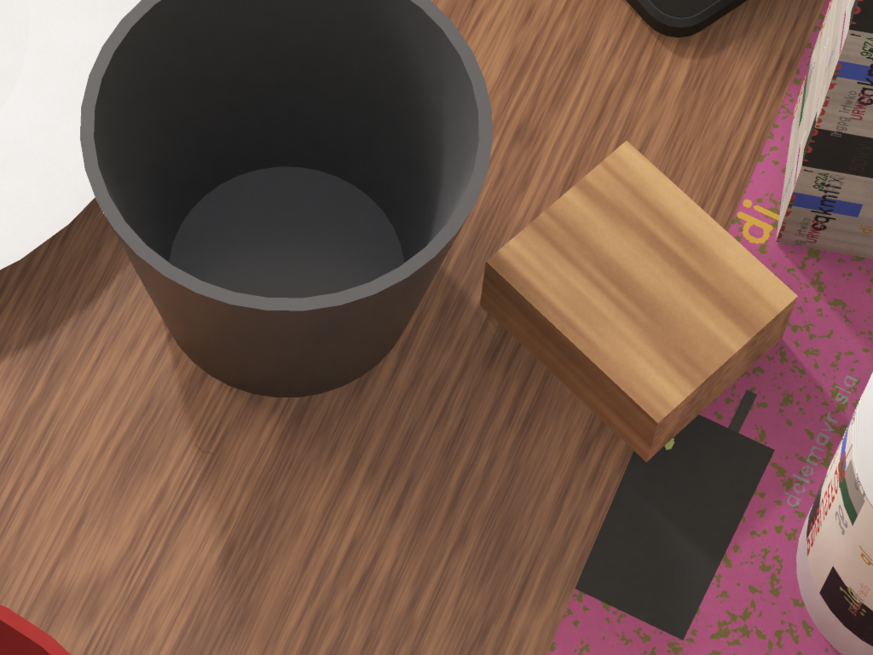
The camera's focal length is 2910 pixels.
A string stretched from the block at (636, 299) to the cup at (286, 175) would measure 94 mm.
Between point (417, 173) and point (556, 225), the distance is 35 mm.
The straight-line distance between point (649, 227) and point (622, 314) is 24 mm.
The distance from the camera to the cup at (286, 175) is 711 mm.
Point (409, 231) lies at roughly 696 mm from the camera.
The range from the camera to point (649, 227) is 687 mm.
